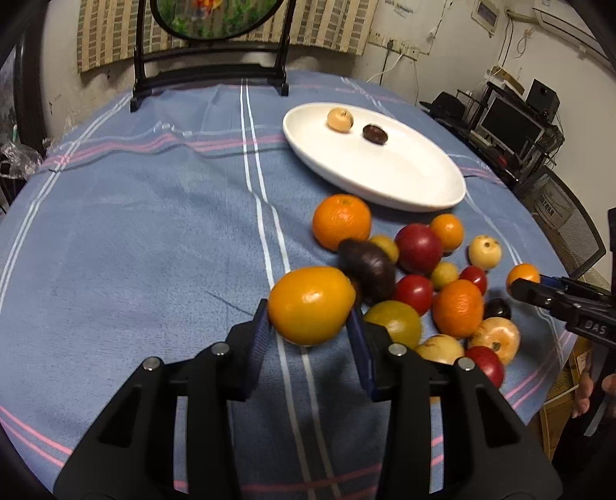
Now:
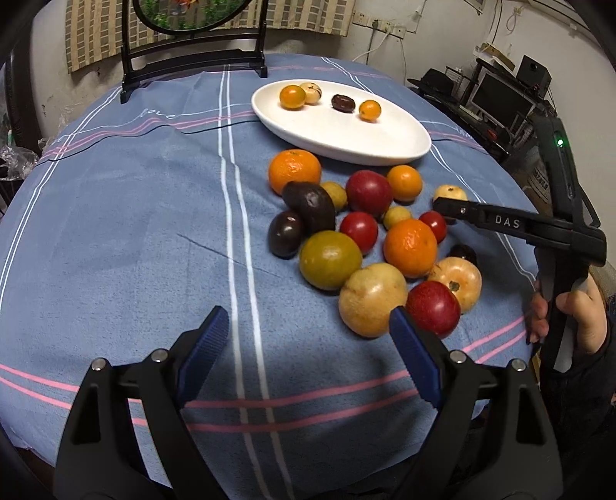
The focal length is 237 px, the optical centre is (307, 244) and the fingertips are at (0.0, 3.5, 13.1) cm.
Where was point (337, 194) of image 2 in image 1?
[391, 252]
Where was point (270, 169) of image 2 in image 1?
[316, 217]
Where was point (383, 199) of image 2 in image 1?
[435, 258]
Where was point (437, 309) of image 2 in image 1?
[489, 374]
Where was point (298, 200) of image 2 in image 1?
[360, 264]
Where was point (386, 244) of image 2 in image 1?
[438, 305]
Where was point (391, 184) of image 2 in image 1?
[437, 236]
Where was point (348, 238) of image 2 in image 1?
[409, 307]
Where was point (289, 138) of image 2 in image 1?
[325, 174]
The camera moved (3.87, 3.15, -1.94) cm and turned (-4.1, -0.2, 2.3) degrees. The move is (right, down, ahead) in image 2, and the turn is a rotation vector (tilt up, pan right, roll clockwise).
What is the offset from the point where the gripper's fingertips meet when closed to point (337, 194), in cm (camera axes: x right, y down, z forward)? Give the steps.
Same point in image 1: (391, 252)
Lens distortion: small
Corrected for the turn = (391, 252) rotated by (4.1, 0.2, -2.3) degrees = (392, 232)
Shift in x = 392 - 337 = 55 px
Pixels from centre = 392 - 307 = 85 px
Depth = (focal length * move right - pixels from centre * move ahead) / shift = (237 * 3.87 - 85 * (-1.94)) / 55 = (917.19 - (-164.9)) / 55 = 1082.09 / 55 = 19.7 cm
Right of the camera ≈ 2.5 cm
Down from the camera ≈ -4.3 cm
Offset = (right, down, depth) - fingertips = (2.5, -4.3, 19.7) - (0.0, 3.5, 13.1) = (2.5, -7.8, 6.6) cm
Between the fingers? no
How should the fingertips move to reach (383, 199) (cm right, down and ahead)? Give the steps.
Same point in image 1: (435, 258)
Lens distortion: too large to triangulate
Estimated depth ≈ 18.6 cm
Right of the camera ≈ 6.2 cm
Down from the camera ≈ -3.7 cm
Offset = (right, down, depth) - fingertips = (6.2, -3.7, 18.6) - (0.0, 3.5, 13.1) = (6.2, -7.2, 5.5) cm
Between the fingers? no
